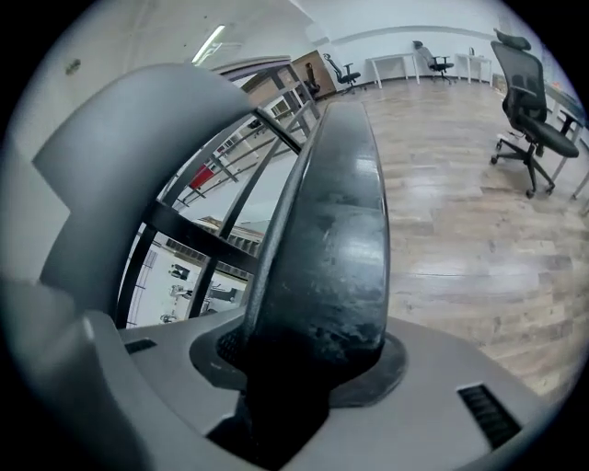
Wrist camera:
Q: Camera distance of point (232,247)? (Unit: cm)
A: 42.7 centimetres
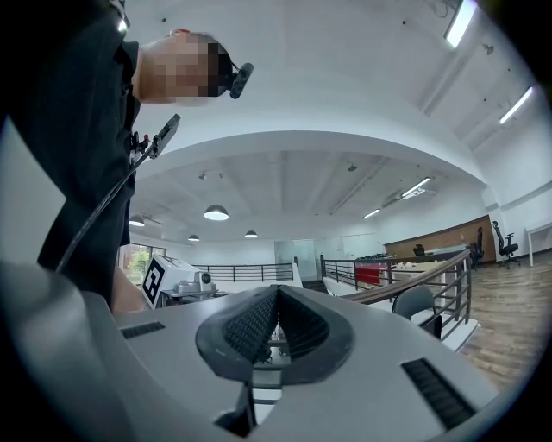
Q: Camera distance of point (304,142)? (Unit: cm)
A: 100.9 centimetres
